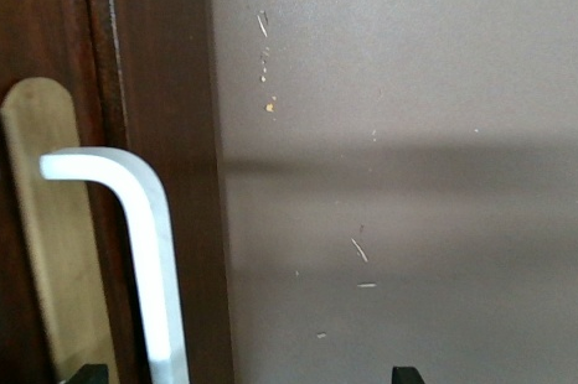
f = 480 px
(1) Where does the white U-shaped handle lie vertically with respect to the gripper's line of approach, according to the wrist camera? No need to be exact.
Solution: 7 cm up.
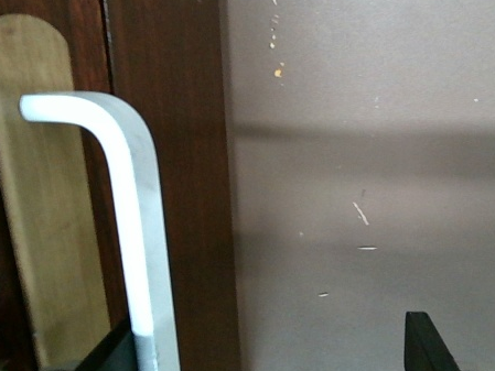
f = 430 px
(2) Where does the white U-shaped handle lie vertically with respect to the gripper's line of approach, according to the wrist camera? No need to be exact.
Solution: 7 cm up.
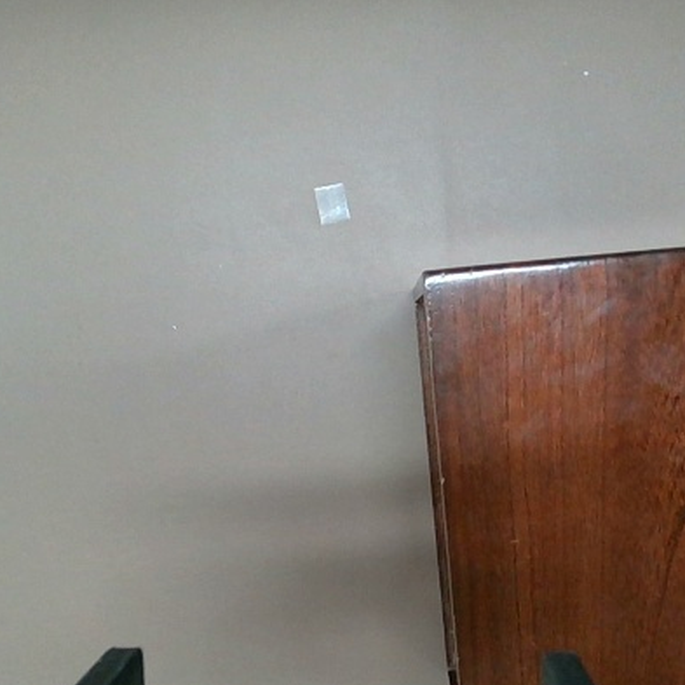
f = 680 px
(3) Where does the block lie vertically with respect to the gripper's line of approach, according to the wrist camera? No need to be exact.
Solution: 4 cm up.
